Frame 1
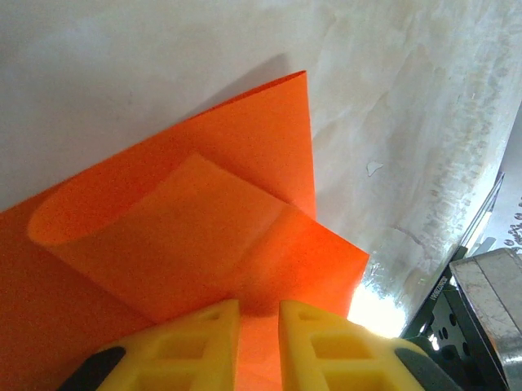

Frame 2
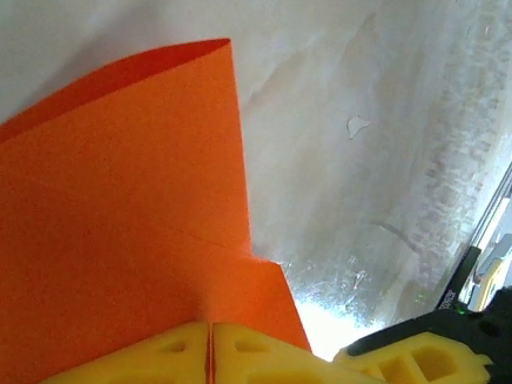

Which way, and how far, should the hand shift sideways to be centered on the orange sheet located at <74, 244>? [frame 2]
0.018 m left
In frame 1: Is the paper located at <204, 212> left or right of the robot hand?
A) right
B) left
B
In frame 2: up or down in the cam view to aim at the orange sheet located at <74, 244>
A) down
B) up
B
